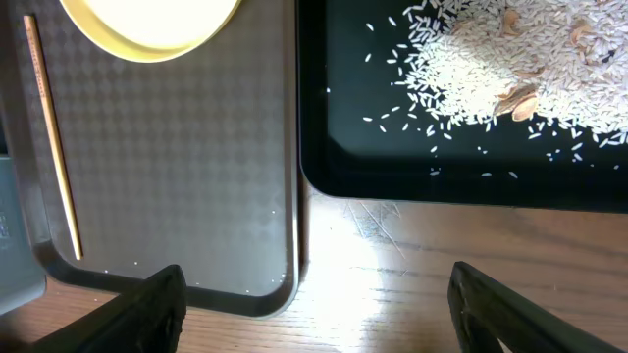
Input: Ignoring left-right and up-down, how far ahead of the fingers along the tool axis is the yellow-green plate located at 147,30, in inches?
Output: 8.5 in along the approach axis.
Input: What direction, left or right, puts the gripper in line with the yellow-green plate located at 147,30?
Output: Left for the yellow-green plate located at 147,30.
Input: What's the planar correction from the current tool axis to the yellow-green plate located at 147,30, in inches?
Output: Shift 5.4 in left and 2.8 in up.
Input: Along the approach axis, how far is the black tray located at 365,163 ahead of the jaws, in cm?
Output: The black tray located at 365,163 is 15.3 cm ahead.
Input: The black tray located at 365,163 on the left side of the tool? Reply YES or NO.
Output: NO
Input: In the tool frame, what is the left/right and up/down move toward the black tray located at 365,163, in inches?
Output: The gripper should go 1.6 in right and 0.8 in down.
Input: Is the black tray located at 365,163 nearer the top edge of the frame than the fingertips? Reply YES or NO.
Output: YES.
